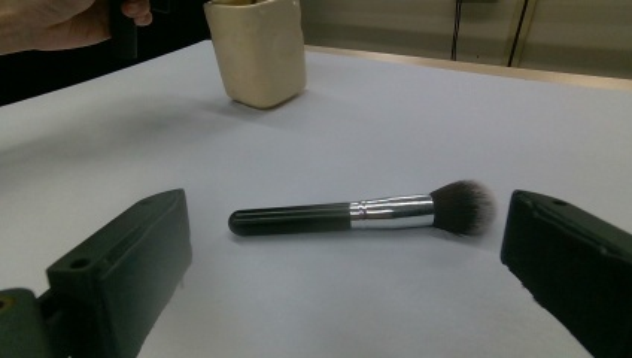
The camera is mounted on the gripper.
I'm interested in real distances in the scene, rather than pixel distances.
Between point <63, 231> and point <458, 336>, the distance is 0.264 m.
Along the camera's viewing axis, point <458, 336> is 0.149 m out.
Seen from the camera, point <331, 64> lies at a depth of 0.475 m.
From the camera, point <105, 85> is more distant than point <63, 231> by 0.261 m.
